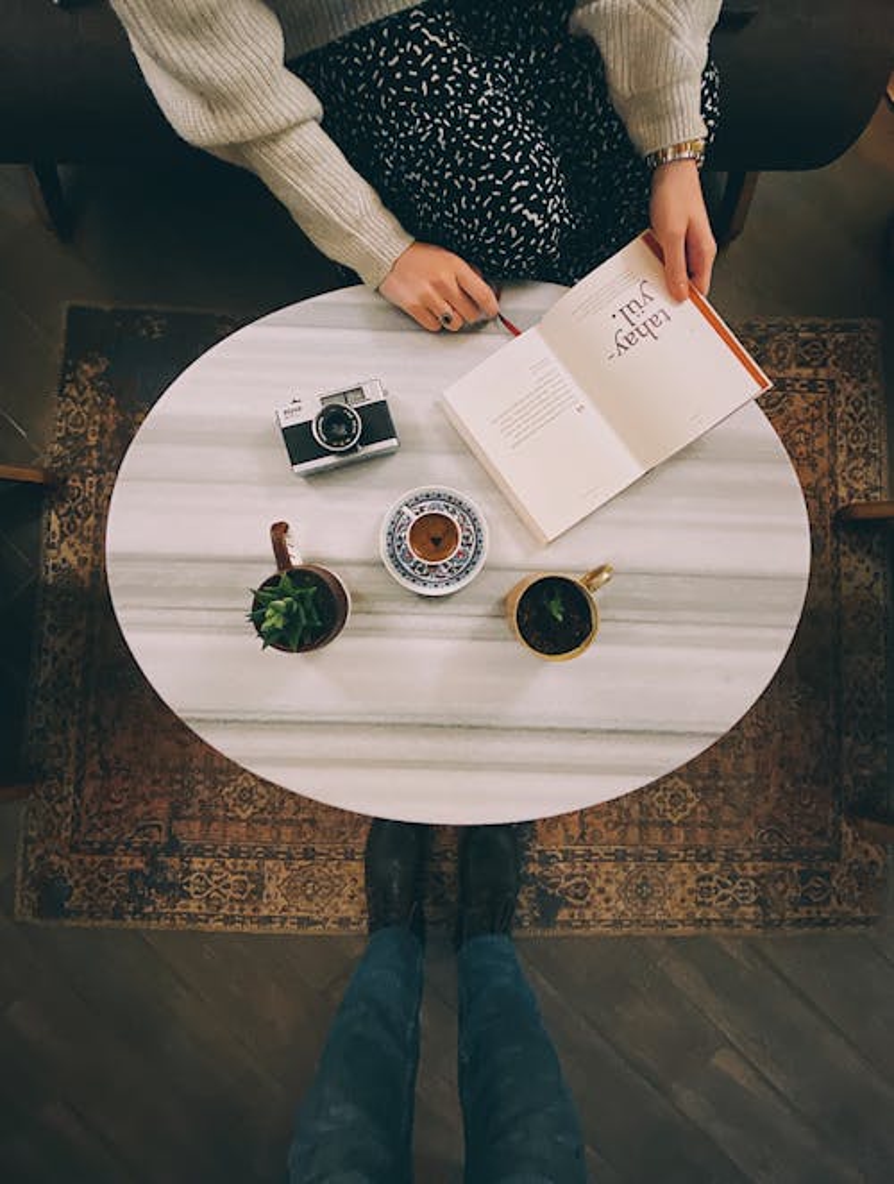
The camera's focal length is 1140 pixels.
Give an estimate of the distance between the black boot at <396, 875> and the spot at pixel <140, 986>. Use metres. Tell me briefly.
I'd say 0.42 meters.

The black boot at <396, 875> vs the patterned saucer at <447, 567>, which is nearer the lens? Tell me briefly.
Looks like the patterned saucer.

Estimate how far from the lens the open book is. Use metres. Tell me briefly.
Roughly 1.22 meters from the viewpoint.

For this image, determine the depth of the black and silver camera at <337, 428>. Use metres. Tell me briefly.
It's roughly 1.21 meters from the lens.

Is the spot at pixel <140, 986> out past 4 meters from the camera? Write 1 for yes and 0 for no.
0

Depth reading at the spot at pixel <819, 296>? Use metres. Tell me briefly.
Depth: 1.81 meters.

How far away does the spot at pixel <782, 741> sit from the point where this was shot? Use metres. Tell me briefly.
1.69 meters, roughly.

